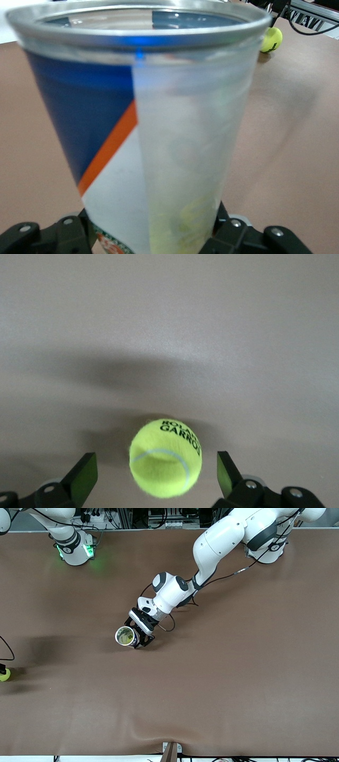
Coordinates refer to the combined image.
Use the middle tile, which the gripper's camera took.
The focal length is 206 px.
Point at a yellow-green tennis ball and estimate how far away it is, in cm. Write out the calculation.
Position in the image: (165, 457)
Endpoints: (129, 458), (202, 458)
Size in pixels = 202 - 129 = 73 px
Actual size: about 6.4 cm
Distance = focal length * actual size / size in pixels = 206 * 6.4 / 73 = 18.1 cm
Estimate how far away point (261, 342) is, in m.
0.219
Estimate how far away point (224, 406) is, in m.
0.222
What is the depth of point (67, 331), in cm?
20.7
